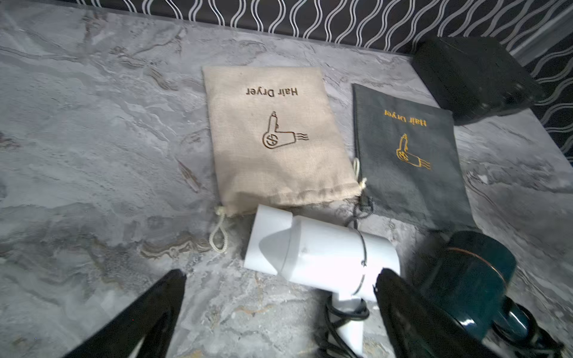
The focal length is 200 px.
(1) Which is the closer of the white plastic hair dryer and the beige pouch located at column 281, row 158 to the gripper's fingertips?
Solution: white plastic hair dryer
(2) The grey cloth pouch located at column 406, row 151 and the teal barrel: which one is closer to the gripper's fingertips?
Solution: teal barrel
